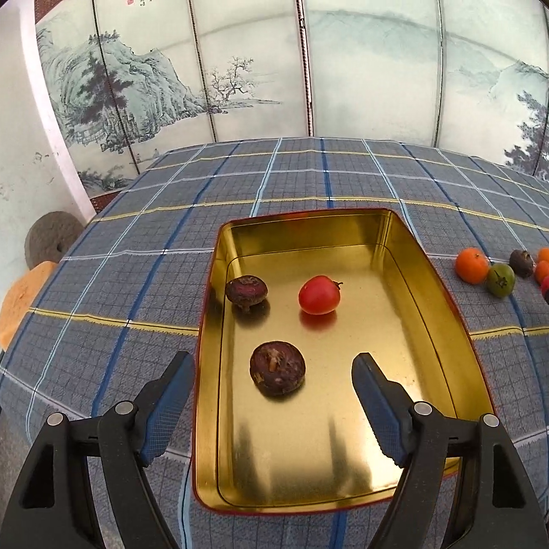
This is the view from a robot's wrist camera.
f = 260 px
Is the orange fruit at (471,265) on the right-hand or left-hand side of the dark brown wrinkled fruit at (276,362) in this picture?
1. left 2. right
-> 2.
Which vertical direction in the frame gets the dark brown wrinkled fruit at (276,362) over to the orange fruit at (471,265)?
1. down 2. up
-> 2.
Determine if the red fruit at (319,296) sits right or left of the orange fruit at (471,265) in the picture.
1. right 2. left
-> 2.
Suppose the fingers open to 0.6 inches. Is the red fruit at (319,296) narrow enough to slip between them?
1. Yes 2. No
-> 2.
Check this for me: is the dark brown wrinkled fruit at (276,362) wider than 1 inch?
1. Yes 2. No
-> 1.
